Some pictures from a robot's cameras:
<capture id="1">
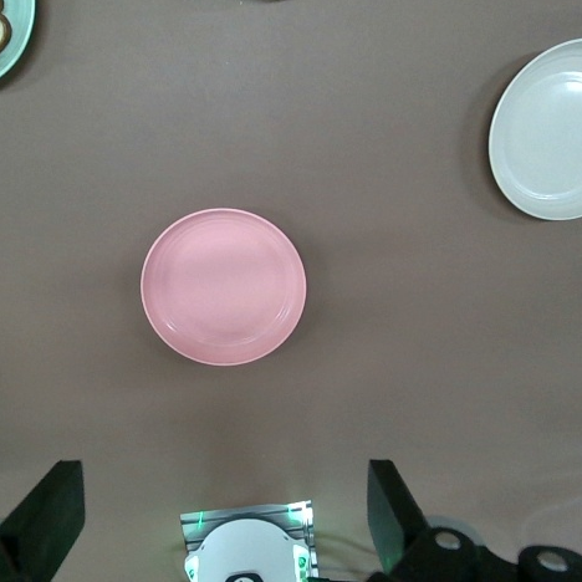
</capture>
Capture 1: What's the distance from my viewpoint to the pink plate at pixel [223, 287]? 60.1 cm, roughly.
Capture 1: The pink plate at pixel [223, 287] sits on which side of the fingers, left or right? Left.
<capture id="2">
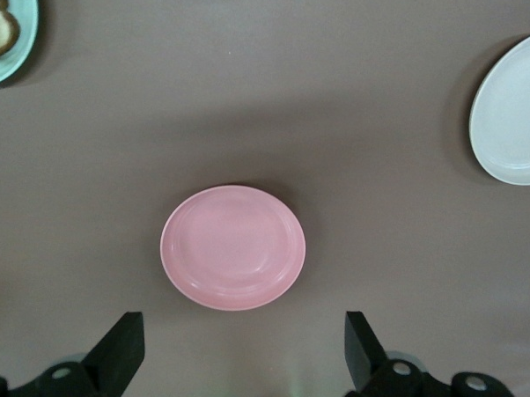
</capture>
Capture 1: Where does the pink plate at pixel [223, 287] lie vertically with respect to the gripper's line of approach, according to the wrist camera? Should be 2.5 cm up.
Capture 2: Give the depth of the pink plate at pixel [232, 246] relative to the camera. About 49.0 cm.
